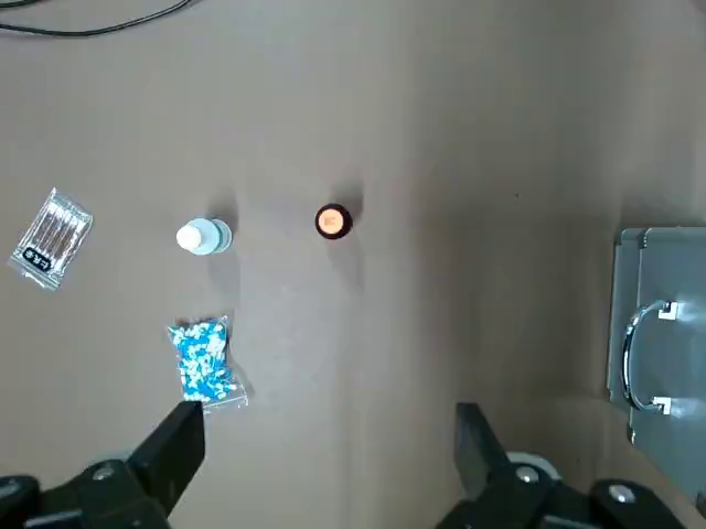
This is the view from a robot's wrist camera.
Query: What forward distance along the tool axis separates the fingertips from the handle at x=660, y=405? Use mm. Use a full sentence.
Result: Along the tool axis, the handle at x=660, y=405 sits beyond the tool tip by 263 mm.
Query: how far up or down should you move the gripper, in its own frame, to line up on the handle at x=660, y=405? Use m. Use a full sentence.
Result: For the arm to point straight at the handle at x=660, y=405, its up/down shift in the gripper's frame is 0.118 m down.
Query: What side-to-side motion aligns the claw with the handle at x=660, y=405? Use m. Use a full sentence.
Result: Measured left/right from the fingertips, the handle at x=660, y=405 sits 0.311 m to the right.
